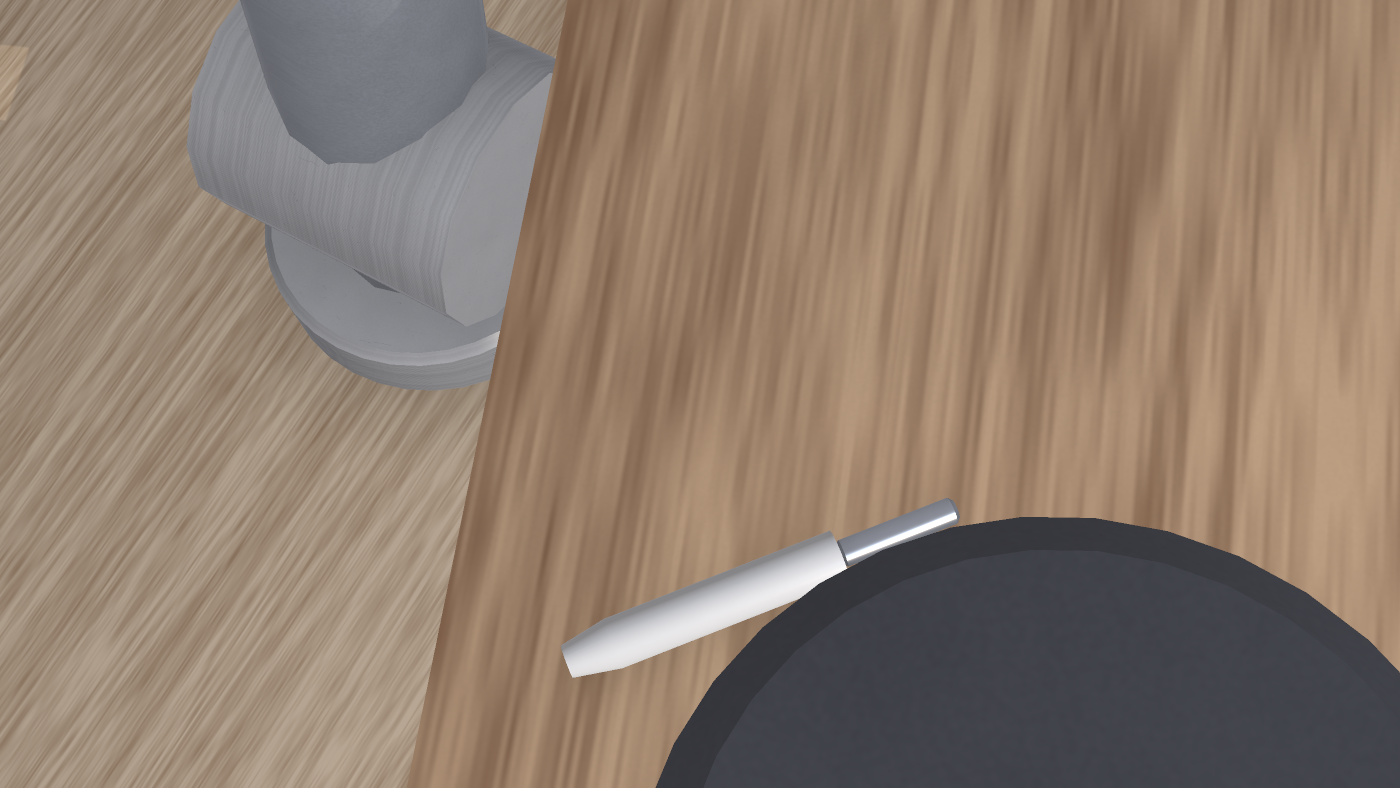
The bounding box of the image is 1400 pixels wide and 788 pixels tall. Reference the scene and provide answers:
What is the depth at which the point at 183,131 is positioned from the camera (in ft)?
2.87

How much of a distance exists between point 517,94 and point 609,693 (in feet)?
1.50

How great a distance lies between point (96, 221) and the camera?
860 millimetres

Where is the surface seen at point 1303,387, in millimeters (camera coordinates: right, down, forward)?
(88, -1, 279)

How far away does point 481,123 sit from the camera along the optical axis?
693 millimetres

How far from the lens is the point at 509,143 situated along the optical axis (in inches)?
27.81

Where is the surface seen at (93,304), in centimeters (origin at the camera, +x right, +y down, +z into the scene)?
(-26.8, -4.0, 84.4)

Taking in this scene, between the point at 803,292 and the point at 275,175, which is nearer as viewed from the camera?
the point at 803,292

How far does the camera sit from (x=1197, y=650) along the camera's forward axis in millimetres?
143

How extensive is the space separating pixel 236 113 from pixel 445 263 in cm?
9.9

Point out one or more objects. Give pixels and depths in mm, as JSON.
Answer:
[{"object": "plug", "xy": [740, 593], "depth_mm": 267}]

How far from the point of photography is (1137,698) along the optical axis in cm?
14.2

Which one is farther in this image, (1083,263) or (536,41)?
(536,41)

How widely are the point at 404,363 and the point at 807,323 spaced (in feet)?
1.69

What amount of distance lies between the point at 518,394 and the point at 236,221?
0.60m

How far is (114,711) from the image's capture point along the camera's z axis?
77.3cm

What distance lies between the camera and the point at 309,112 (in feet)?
2.23

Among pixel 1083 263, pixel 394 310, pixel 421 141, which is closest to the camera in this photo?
pixel 1083 263
